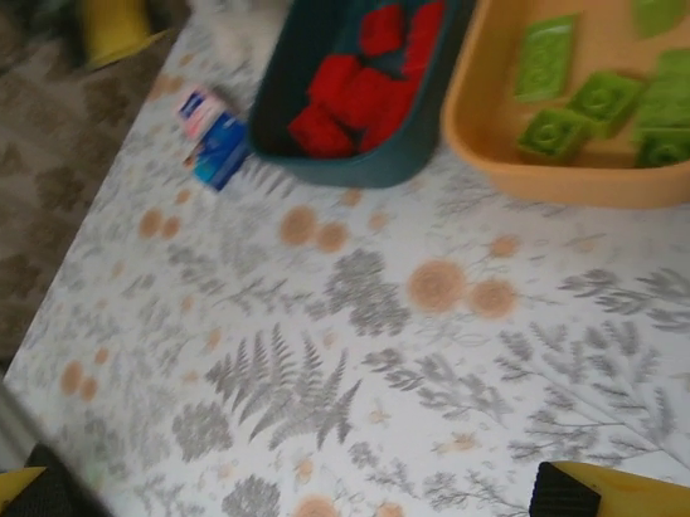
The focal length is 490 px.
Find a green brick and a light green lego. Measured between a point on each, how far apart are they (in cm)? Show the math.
Green brick: at (547, 49), depth ≈ 35.7 cm
Light green lego: at (606, 100), depth ≈ 31.1 cm
Difference across the image ≈ 5.8 cm
Depth difference = 35.7 − 31.1 = 4.6 cm
Straight-line distance = √(difference across the image² + depth difference²) = √(5.8² + 4.6²) = 7.4 cm
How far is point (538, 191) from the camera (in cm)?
31.2
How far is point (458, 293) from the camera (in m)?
0.347
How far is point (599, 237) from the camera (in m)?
0.307
